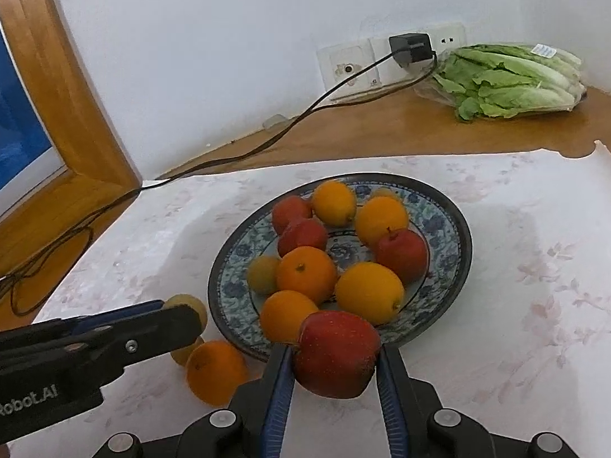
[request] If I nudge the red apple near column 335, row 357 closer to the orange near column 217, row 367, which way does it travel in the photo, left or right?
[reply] left
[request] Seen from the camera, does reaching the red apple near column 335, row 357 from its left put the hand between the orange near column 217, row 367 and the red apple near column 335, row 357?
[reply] yes
